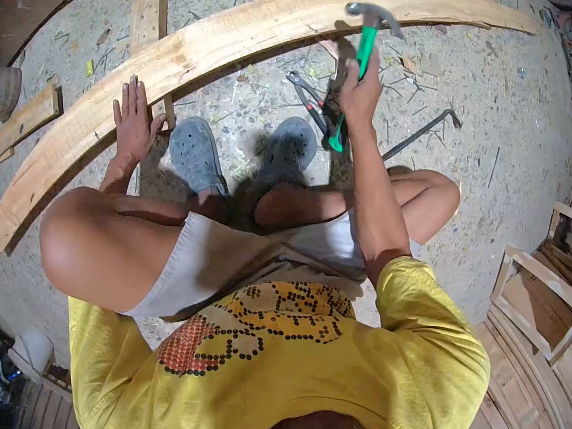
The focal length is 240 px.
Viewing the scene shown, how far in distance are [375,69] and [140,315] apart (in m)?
0.537

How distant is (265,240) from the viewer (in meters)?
0.444

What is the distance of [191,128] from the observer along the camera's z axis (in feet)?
1.625

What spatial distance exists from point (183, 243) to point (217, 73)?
1.453 ft

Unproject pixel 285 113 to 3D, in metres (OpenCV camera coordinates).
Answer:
(-0.001, -0.253, 0.564)

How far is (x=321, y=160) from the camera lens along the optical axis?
2.057 feet

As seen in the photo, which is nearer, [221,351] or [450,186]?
[221,351]

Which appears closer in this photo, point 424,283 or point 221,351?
point 221,351

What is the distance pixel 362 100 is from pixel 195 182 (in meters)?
0.378

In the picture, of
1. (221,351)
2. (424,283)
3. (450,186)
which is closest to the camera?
(221,351)

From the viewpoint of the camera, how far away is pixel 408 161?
65.9 centimetres

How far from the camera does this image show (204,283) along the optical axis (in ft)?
1.047

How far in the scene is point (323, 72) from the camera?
533 millimetres

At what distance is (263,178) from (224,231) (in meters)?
0.217

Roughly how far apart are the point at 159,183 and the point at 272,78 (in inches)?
16.06

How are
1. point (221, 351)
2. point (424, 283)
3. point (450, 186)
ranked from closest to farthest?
point (221, 351) < point (424, 283) < point (450, 186)

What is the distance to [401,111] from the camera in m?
0.593

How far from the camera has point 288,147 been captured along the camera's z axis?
0.520 m

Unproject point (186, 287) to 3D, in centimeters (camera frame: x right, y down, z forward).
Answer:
(-13.4, 9.8, 29.0)

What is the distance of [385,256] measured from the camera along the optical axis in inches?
14.01

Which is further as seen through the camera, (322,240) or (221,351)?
(322,240)

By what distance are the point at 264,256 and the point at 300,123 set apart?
12.30 inches

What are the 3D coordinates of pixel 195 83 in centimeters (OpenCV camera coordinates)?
(-22.6, -32.5, 49.9)
